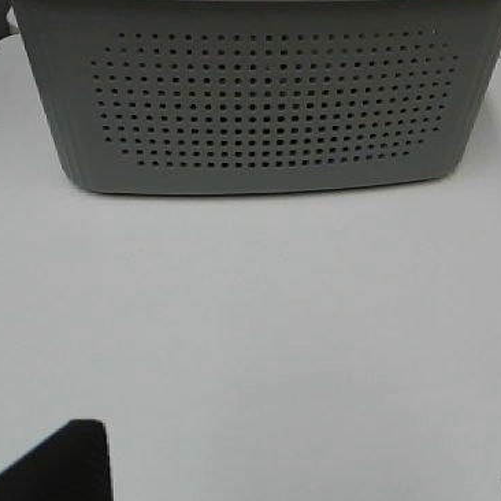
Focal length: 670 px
Wrist-cam up/down from the gripper axis toward the grey perforated basket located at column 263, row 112 - up
the grey perforated basket side relative to gripper (left/right) - left
TCP advance needed to reach the grey perforated basket - 39.1 cm
